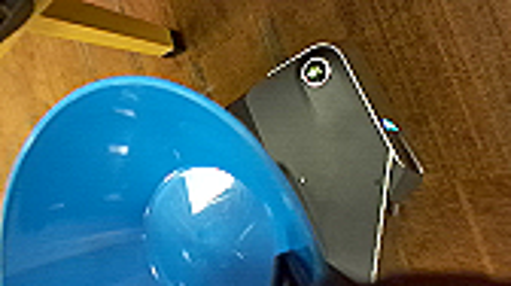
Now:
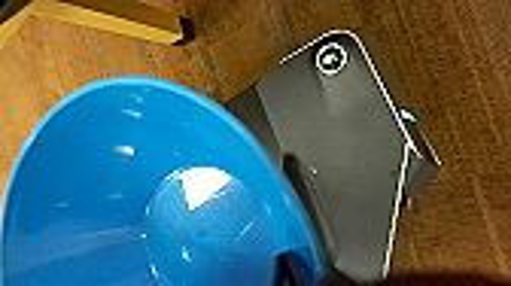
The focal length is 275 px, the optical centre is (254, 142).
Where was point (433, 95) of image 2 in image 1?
[415, 103]
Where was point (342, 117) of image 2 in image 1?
[327, 127]
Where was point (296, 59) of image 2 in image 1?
[283, 71]
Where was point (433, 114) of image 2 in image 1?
[415, 120]
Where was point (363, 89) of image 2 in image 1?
[346, 100]
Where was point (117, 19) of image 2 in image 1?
[108, 34]
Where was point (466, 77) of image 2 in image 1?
[446, 86]
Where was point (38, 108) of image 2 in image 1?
[28, 119]
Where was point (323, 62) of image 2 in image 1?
[308, 74]
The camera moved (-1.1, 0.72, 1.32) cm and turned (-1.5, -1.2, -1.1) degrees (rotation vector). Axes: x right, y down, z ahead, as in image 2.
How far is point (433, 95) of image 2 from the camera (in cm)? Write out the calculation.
In image 1: (415, 103)
Lens distortion: small
With the camera's turn undone = (415, 103) rotated by (1.5, 1.2, 1.1) degrees = (424, 98)
Shift in x = 424 - 433 = -9 px, too small to triangulate
Estimated depth ≈ 66.8 cm
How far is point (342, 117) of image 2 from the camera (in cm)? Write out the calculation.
In image 1: (327, 127)
Lens distortion: small
With the camera's turn undone = (327, 127) rotated by (1.5, 1.2, 1.1) degrees = (334, 121)
Shift in x = 334 - 342 = -8 px, too small to triangulate
Estimated depth ≈ 50.0 cm
